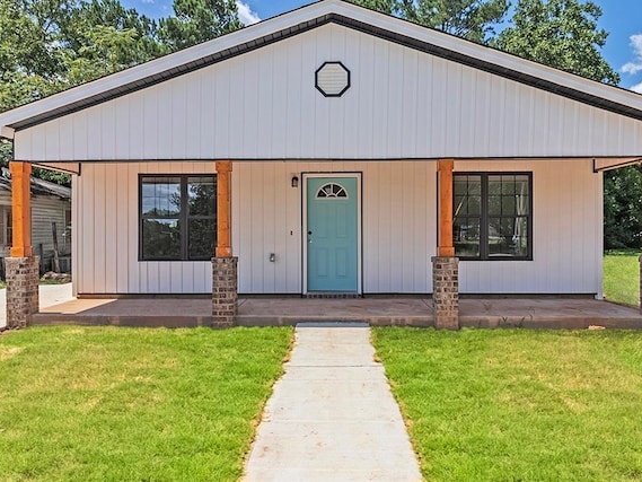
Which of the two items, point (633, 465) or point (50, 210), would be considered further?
point (50, 210)

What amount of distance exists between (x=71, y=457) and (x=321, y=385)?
2.25 m

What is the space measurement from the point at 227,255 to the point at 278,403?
10.4 ft

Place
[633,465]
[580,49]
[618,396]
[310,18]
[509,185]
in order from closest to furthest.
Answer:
1. [633,465]
2. [618,396]
3. [310,18]
4. [509,185]
5. [580,49]

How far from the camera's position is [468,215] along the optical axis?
373 inches

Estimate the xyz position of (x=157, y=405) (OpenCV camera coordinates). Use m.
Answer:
(-1.26, 1.27, 4.38)

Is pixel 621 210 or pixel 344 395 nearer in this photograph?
pixel 344 395

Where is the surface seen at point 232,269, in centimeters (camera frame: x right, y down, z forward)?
(-115, 37, 740)

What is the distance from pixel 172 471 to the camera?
3.25 meters

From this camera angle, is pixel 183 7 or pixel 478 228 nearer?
pixel 478 228

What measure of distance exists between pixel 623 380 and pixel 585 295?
4.64 meters

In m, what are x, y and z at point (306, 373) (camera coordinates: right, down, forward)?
(-0.14, 1.30, 5.52)

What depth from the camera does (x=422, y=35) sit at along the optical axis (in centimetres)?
714

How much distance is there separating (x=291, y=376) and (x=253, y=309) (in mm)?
2861

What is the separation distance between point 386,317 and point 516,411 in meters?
3.36

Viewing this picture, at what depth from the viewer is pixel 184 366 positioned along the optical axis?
5531mm

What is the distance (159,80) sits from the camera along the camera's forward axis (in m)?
7.34

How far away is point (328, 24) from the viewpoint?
24.1 feet

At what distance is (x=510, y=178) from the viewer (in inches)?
371

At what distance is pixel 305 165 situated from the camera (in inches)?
373

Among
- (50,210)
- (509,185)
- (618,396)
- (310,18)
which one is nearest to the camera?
(618,396)

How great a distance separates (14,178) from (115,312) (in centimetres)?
222

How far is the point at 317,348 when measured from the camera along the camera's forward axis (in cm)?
642
